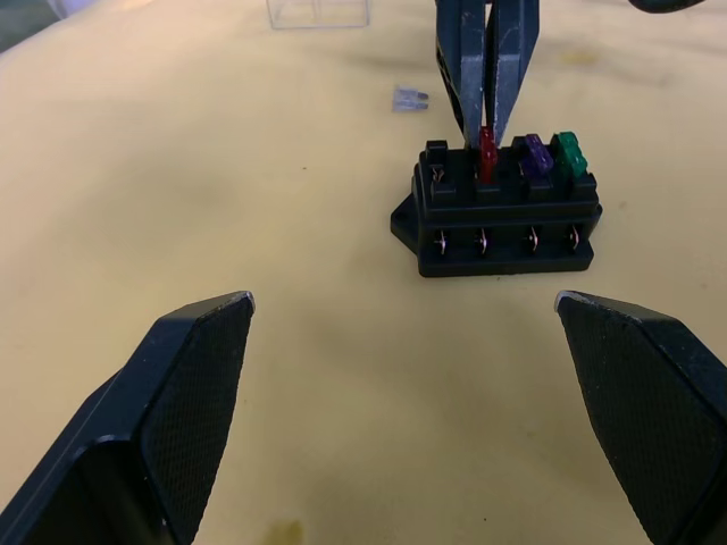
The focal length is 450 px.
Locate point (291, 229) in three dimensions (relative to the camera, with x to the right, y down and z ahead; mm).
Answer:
(-29, -17, 177)

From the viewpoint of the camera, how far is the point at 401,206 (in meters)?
0.177

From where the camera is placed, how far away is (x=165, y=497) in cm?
6.1

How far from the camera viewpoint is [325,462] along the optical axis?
11.6cm

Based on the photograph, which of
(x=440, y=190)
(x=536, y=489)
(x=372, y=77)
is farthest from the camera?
(x=372, y=77)

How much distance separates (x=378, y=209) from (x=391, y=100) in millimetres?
77

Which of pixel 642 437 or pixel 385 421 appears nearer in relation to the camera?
pixel 642 437

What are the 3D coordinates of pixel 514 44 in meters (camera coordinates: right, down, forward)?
(0.049, -0.075, 0.146)

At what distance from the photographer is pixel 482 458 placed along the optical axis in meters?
0.114

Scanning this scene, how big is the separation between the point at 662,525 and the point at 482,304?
0.296ft

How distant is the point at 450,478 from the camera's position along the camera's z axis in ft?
0.371

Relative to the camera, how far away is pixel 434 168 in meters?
0.156

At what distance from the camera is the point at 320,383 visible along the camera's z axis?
0.131m

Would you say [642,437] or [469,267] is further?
[469,267]

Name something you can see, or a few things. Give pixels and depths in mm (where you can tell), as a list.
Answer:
- clear cover (319, 13)
- greyish fuse (409, 100): 225 mm

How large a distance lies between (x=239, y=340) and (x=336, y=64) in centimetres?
20.9

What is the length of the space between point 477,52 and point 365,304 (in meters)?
0.092

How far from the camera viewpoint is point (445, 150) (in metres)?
0.157
